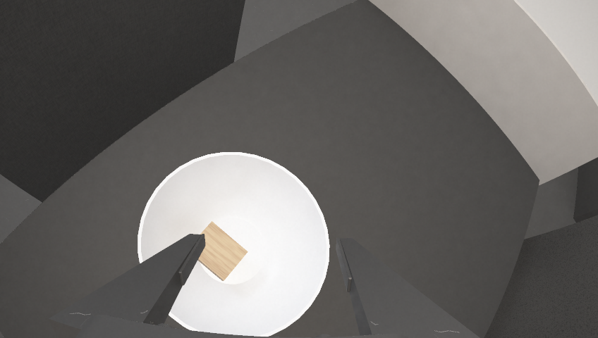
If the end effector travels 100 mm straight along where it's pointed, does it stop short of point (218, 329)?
No
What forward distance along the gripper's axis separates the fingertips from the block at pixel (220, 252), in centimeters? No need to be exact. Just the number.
11
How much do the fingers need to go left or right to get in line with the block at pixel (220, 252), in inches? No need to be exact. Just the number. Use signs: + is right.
-2
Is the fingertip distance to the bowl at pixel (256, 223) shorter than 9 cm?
No
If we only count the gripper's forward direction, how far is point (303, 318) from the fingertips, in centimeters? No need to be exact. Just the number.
12
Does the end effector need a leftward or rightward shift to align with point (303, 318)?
right
